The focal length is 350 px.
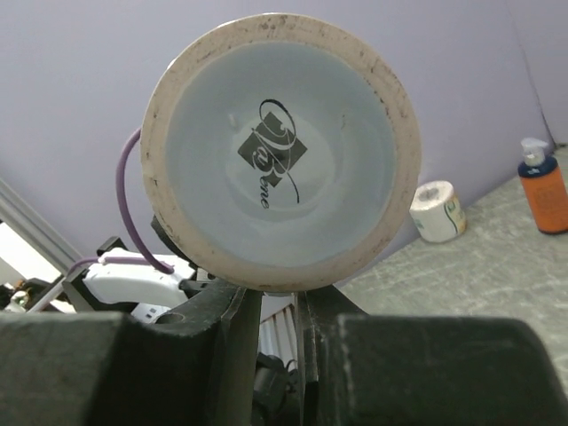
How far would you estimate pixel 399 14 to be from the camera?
663 mm

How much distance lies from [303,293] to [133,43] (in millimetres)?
683

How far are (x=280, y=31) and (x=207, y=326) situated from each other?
61 mm

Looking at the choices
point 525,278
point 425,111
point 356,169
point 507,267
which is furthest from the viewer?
point 425,111

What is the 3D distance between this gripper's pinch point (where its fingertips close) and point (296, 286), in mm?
61

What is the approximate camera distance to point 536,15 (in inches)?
25.75

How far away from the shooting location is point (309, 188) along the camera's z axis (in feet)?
0.286

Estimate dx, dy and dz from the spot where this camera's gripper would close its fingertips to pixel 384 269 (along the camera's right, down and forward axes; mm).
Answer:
(215, 111, 629)

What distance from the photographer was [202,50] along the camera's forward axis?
74mm

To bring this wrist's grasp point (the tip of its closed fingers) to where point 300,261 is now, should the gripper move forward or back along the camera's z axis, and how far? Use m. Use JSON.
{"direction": "back", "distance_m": 0.063}

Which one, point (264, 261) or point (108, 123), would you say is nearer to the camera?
point (264, 261)

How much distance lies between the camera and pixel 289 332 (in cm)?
78.2

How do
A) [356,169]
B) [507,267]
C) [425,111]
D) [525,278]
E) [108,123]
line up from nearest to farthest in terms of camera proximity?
[356,169], [525,278], [507,267], [108,123], [425,111]

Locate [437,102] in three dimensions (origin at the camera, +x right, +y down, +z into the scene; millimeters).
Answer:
(311, -230, 732)

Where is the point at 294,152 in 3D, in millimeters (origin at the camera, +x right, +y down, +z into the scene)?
(1, -14, 86)

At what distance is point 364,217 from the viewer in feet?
0.283

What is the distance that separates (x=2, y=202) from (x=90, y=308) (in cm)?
38.4

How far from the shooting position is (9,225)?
2.211 ft

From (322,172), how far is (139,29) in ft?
2.219

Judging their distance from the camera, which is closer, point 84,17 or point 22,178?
point 84,17

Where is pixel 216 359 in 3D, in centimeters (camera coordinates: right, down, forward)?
(-1.2, 2.4, 5.7)

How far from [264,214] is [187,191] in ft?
0.063

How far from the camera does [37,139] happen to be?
25.72 inches

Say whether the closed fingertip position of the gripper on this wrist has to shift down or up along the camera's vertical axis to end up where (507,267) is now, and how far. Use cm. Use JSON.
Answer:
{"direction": "down", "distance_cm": 8.0}

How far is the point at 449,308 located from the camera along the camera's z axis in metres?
0.604
